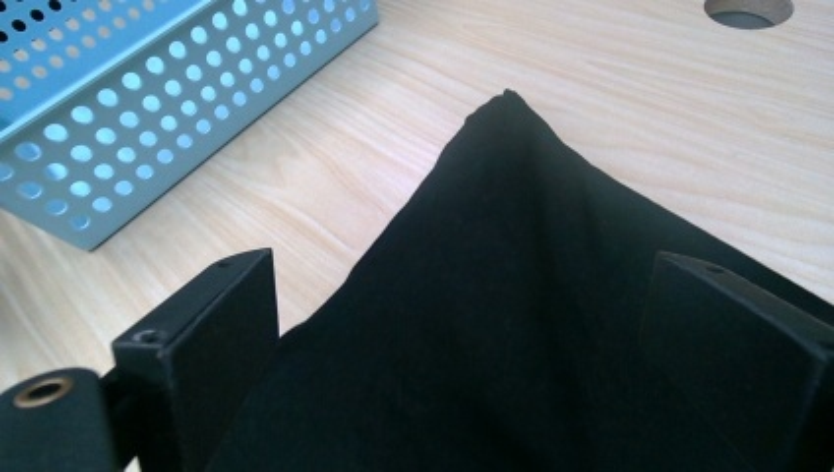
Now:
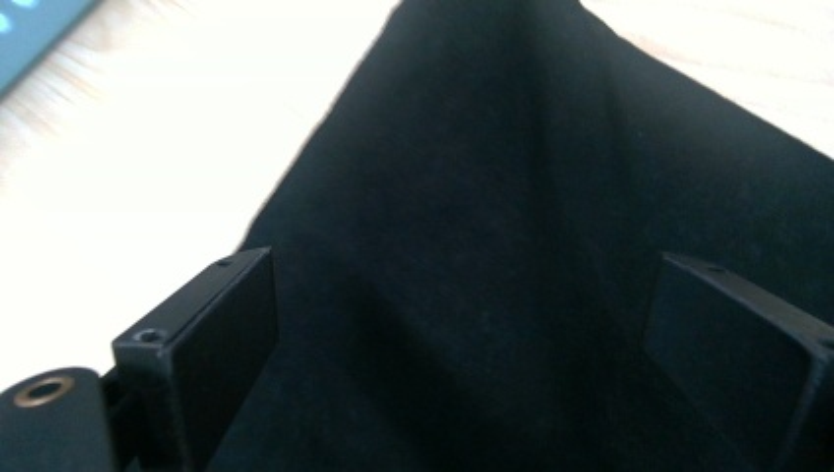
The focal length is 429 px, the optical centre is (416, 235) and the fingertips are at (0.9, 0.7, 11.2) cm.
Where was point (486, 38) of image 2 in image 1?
[507, 162]
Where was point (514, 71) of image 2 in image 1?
[524, 180]
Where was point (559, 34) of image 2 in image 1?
[554, 161]
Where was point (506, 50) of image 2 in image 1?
[519, 169]
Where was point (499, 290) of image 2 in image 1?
[517, 307]
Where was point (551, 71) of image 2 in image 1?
[547, 183]
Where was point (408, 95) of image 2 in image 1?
[460, 192]
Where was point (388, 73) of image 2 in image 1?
[448, 180]
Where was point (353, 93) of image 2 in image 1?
[423, 190]
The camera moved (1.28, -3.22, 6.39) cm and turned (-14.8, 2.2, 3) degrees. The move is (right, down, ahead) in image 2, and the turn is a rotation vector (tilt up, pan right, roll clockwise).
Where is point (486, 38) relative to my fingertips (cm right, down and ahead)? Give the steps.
Same point in image 1: (507, 162)
Lens distortion: small
Corrected for the turn = (507, 162) rotated by (14.8, -2.2, -3) degrees = (489, 36)
Shift in x = 489 - 486 = 3 px, too small to triangulate
Depth by eye ≈ 12.7 cm
Right of the camera = (x - centre x) * depth / focal length = (486 - 416) * 12.7 / 429 = 2.1 cm
Down from the camera = (y - centre y) * depth / focal length = (38 - 235) * 12.7 / 429 = -5.8 cm
Offset = (right, down, depth) - fingertips = (2.1, -5.8, 12.7) - (0.9, 0.7, 11.2) = (1.2, -6.5, 1.5) cm
Between the fingers? no
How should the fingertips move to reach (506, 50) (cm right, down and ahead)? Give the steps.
Same point in image 1: (519, 169)
Lens distortion: small
Corrected for the turn = (519, 169) rotated by (14.8, -2.2, -3) degrees = (502, 44)
Shift in y = 44 - 50 = -6 px, too small to triangulate
Depth by eye ≈ 12.7 cm
Right of the camera = (x - centre x) * depth / focal length = (506 - 416) * 12.7 / 429 = 2.7 cm
Down from the camera = (y - centre y) * depth / focal length = (50 - 235) * 12.7 / 429 = -5.5 cm
Offset = (right, down, depth) - fingertips = (2.7, -5.5, 12.7) - (0.9, 0.7, 11.2) = (1.8, -6.2, 1.5) cm
Between the fingers? no
